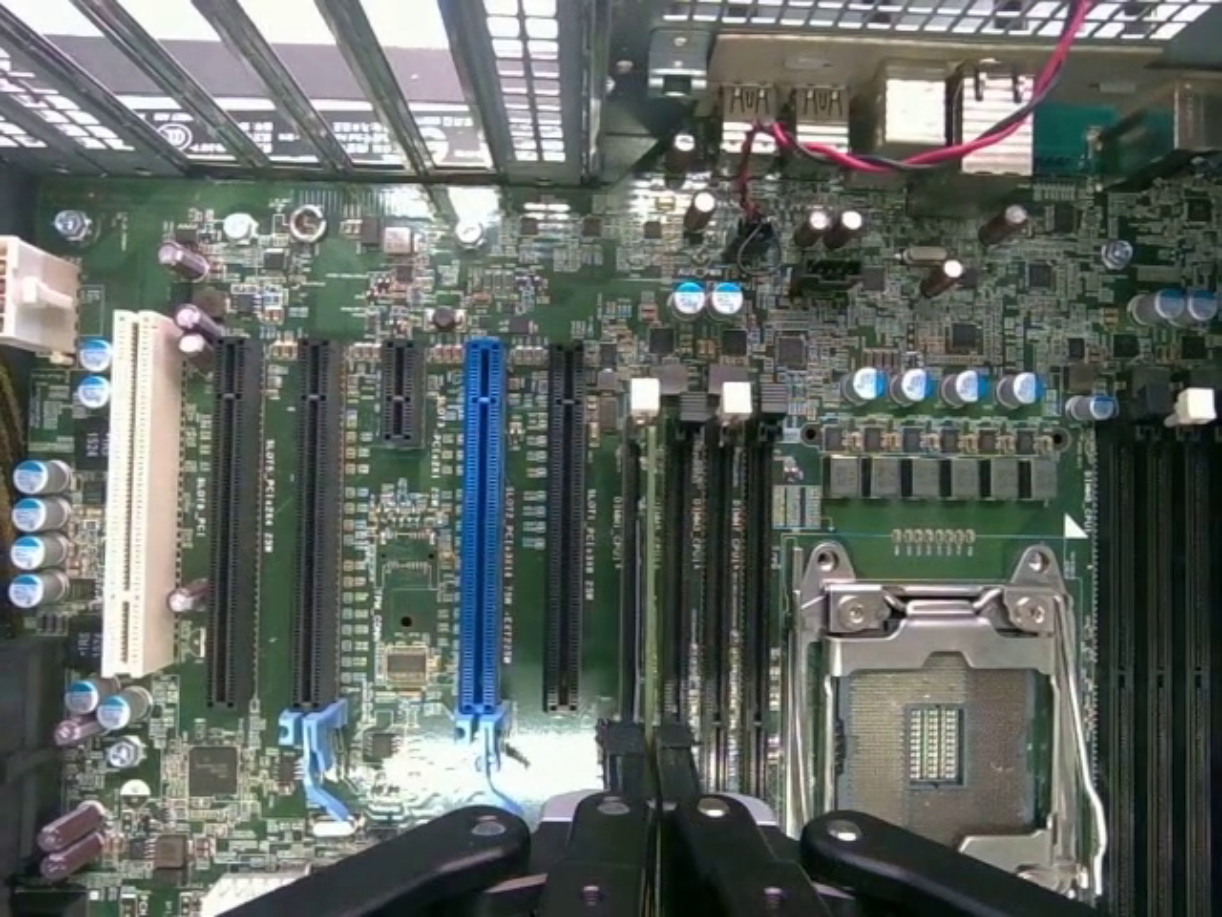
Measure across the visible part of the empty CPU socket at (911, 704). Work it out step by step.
True span ~ 6.7 cm
Edges: (813, 701), (1068, 709)
Span in the image = sqrt((1068 - 813)**2 + (709 - 701)**2) = 255 px
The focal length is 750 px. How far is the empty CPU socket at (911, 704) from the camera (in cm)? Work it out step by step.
Distance from the camera = focal length * true span / span in the image = 750 * 6.7 / 255 = 19.7 cm
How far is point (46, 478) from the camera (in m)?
0.180
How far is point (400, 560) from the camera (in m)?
0.189
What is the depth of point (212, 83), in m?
0.149
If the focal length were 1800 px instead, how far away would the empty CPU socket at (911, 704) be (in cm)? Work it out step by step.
Distance from the camera = focal length * true span / span in the image = 1800 * 6.7 / 255 = 47.3 cm
